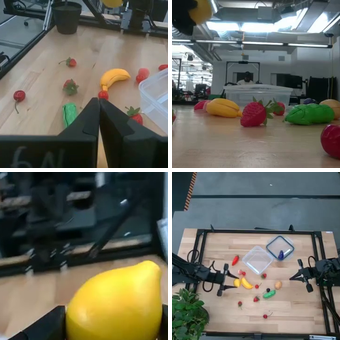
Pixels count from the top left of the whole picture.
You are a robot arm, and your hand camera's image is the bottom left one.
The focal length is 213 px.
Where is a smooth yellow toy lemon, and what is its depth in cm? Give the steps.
Position in the image: (115, 317)
Endpoints: (66, 318), (162, 315)
Apparent size = √((162 - 66)² + (318 - 315)²) = 96 px
Physical size ≈ 4.1 cm
Depth = focal length · physical size / apparent size = 213 · 4.1 / 96 = 9.1 cm
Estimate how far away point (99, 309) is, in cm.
8.4
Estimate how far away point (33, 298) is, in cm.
52.1
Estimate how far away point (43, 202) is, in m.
0.397
